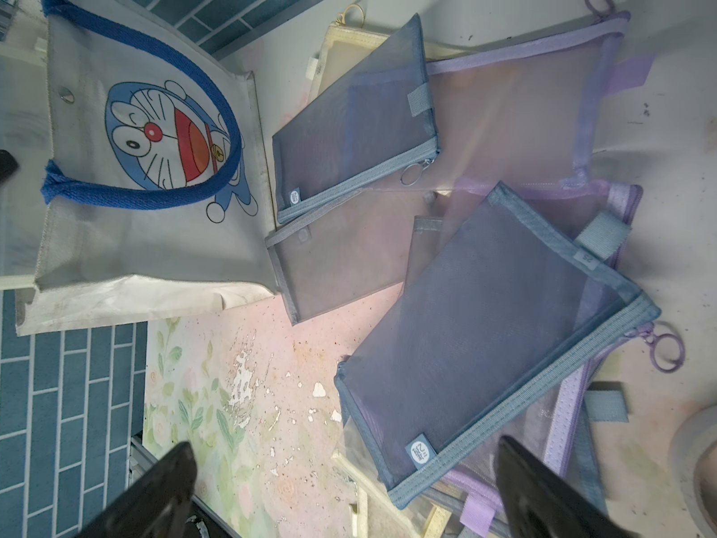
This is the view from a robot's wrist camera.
What distance is there between the point at 229,87 and the point at 139,141 in cm? Round it. Best guess: 18 cm.
What distance is there between the point at 403,460 and the point at 191,219 in cm? Round it. Best guess: 30 cm.
What distance is there between the point at 277,392 and the point at 645,146 in cm? Round it. Best guess: 43 cm.
What depth would a depth sensor at the camera report for the point at 229,87 in cm? Round it. 41 cm, roughly.
Is the camera closer to the point at 139,141 than to the point at 277,392? Yes
Is the point at 403,460 at a shallower depth than the point at 191,219? Yes
The point at 645,146 — depth in cm? Round it. Roughly 23 cm from the viewpoint.
quick q: the point at 300,230 under 25 cm from the cam? No
